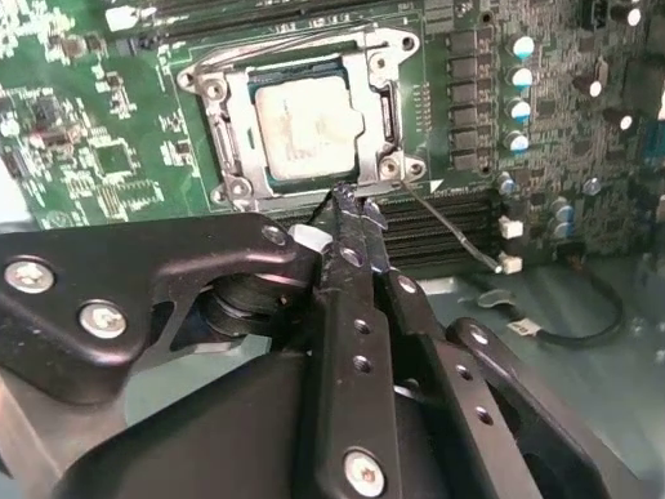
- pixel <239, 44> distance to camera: 21 cm
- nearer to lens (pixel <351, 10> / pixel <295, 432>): pixel <295, 432>
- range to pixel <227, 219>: 11 cm
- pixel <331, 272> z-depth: 11 cm
